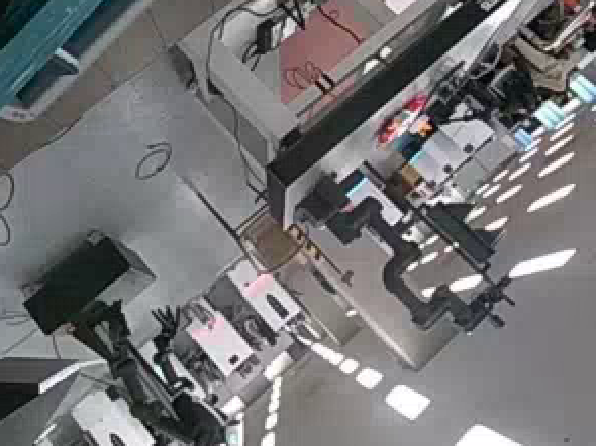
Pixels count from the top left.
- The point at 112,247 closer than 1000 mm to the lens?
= no
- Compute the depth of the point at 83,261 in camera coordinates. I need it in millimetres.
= 2349
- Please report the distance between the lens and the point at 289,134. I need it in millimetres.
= 1455
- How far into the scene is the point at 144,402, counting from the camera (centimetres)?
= 220.3
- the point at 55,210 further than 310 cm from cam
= no
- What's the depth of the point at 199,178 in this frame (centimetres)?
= 292.5
